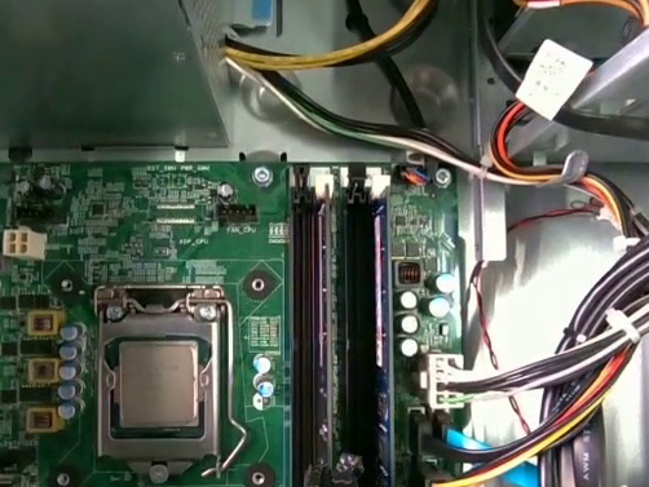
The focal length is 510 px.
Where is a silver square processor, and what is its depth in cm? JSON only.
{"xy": [159, 371], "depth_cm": 19.4}
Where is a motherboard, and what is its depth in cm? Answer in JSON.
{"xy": [133, 345], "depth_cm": 19.5}
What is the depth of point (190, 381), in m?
0.194
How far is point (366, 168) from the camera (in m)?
0.206
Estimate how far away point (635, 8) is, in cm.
13.8
